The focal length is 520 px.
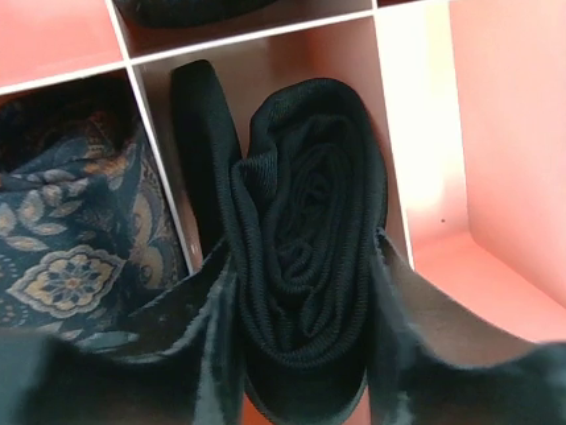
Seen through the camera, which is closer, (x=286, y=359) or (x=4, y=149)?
(x=286, y=359)

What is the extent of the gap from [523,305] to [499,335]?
0.123 meters

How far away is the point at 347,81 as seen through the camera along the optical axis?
0.492ft

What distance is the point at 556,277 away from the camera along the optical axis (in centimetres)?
17.5

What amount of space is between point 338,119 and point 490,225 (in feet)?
0.342

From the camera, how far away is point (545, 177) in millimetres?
164

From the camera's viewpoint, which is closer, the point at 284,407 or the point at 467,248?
the point at 284,407

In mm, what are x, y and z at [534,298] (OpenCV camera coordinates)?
(92, 31, 184)

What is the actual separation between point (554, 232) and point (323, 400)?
102 millimetres

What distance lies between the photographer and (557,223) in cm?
16.5

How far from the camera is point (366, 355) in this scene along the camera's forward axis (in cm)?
12.2

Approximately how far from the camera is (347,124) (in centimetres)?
13.7

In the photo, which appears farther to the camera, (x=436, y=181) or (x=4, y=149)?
(x=436, y=181)

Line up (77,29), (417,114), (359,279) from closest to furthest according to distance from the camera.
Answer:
(359,279) < (77,29) < (417,114)

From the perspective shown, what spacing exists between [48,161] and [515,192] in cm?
15.3

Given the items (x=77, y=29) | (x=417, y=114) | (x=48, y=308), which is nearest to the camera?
(x=48, y=308)

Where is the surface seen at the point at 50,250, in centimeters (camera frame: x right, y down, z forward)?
(-4.1, 0.7, 9.5)

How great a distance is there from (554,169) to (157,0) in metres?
0.130

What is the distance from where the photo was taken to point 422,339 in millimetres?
75

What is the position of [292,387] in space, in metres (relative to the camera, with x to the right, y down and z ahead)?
(0.002, 0.038, 0.116)

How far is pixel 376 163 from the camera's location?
134mm

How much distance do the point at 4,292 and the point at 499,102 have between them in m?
0.159

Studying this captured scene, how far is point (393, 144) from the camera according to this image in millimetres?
133
